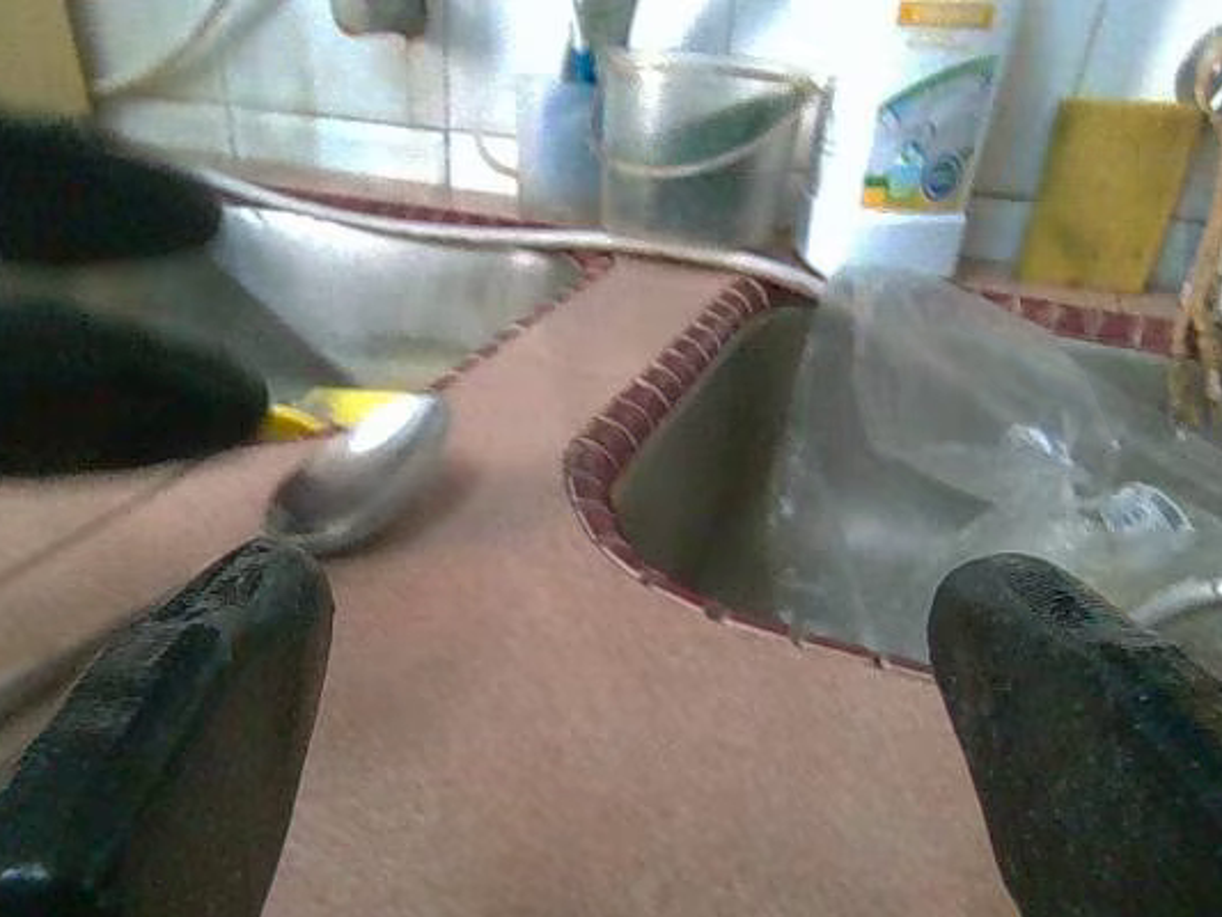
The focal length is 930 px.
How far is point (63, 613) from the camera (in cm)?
23.0
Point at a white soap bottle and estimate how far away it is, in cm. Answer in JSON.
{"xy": [920, 63], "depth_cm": 42.6}
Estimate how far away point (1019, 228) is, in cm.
51.7
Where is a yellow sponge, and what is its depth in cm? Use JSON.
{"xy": [1117, 159], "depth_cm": 46.7}
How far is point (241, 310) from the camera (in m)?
0.661
